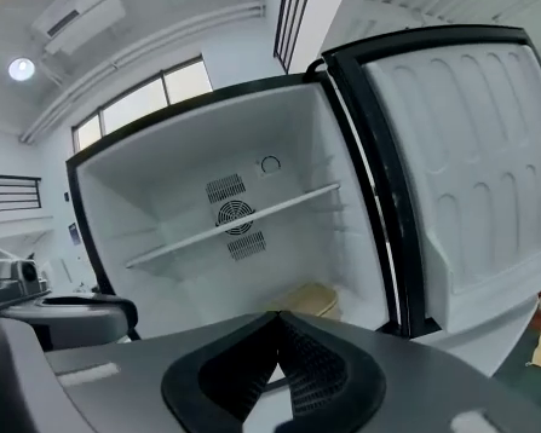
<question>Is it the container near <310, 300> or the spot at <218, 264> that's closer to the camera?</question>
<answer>the container near <310, 300></answer>
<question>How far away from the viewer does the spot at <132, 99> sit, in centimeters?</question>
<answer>297.4 centimeters</answer>
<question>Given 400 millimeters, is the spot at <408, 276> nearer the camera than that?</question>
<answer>yes</answer>
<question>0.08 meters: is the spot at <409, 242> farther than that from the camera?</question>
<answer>yes</answer>
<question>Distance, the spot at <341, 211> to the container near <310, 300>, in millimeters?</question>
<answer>192 millimeters</answer>
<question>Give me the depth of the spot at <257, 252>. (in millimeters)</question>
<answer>438 millimeters</answer>
